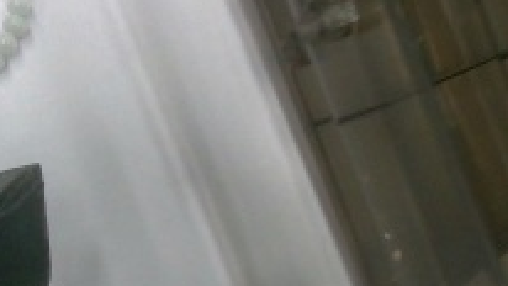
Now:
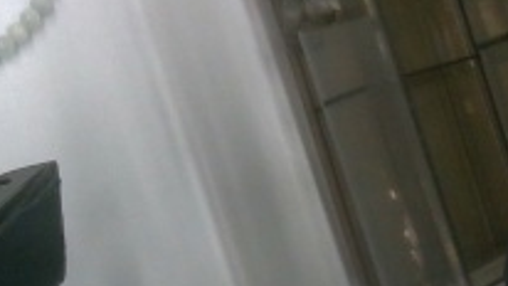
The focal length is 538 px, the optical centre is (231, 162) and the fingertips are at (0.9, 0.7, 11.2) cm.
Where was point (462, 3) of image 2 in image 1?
[483, 11]
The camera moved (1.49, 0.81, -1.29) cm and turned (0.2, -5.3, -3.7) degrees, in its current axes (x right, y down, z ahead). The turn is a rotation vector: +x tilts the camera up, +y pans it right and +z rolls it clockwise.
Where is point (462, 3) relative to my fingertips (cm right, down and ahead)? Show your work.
Same point in image 1: (483, 11)
Lens distortion: small
Corrected for the turn = (483, 11) rotated by (-0.2, 5.3, 3.7) degrees = (556, 24)
Disparity in x = 556 − 462 = 94 px
Pixels from centre = 556 − 231 = 325 px
Depth = (focal length × move right − pixels from centre × move ahead) / disparity = (538 × 1.49 − 325 × (-1.29)) / 94 = (801.62 − (-419.25)) / 94 = 1220.87 / 94 = 13.0 cm
Right of the camera = (x − centre x) × depth / focal length = (462 − 231) × 13.0 / 538 = 5.6 cm
Down from the camera = (y − centre y) × depth / focal length = (3 − 162) × 13.0 / 538 = -3.8 cm
From the fingertips = (right, down, depth) − fingertips = (5.6, -3.8, 13.0) − (0.9, 0.7, 11.2) = (4.7, -4.5, 1.8) cm
Between the fingers? no
